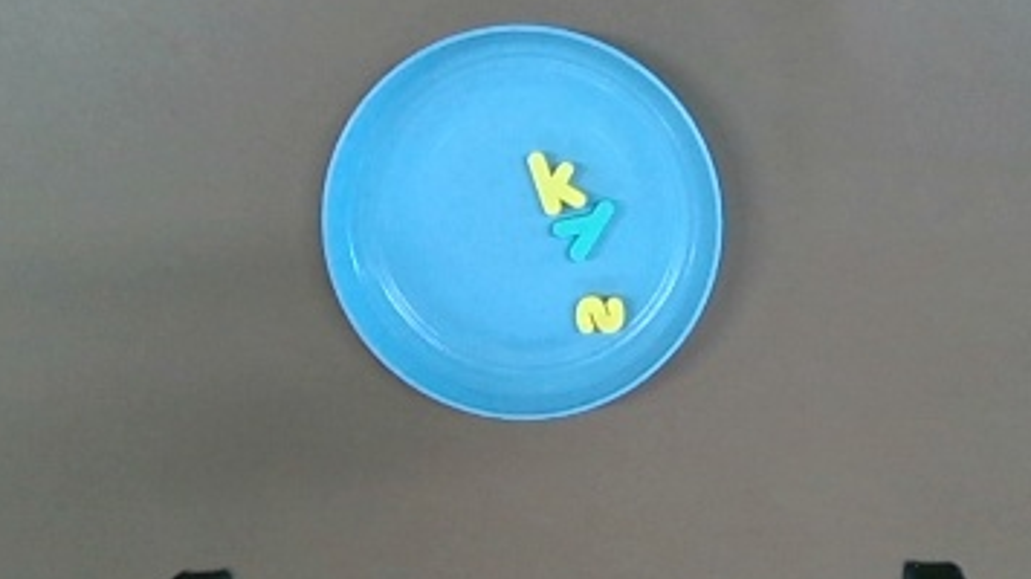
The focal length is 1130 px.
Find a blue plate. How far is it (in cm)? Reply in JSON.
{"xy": [453, 273], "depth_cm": 57.8}
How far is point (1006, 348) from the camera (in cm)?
58.8
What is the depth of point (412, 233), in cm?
57.4
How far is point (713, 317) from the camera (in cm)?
58.6
